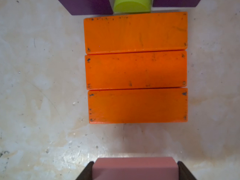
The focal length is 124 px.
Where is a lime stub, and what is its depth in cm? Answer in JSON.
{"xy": [131, 2], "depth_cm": 10.8}
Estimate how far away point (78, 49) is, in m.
0.126
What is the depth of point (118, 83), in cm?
11.4
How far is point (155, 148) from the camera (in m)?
0.130
